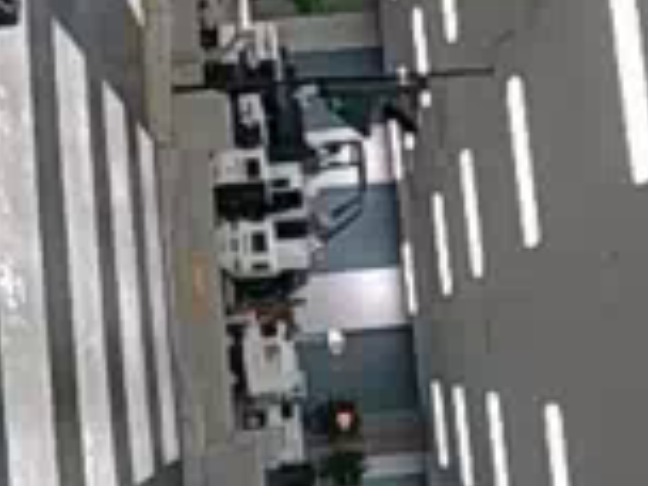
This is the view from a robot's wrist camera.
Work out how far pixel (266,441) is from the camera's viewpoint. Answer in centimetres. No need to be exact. 846 centimetres
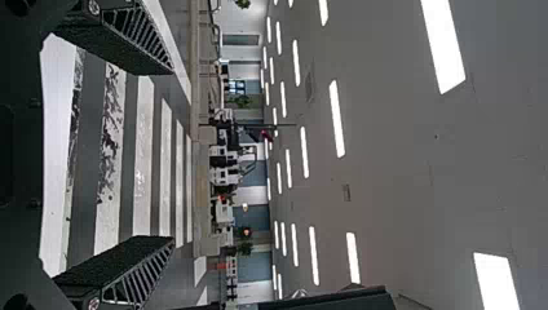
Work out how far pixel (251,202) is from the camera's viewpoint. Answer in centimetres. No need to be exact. 1361 centimetres
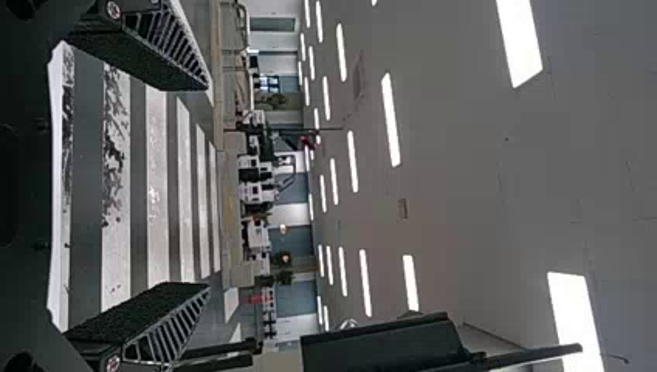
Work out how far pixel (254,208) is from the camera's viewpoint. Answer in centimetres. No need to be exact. 1010 centimetres
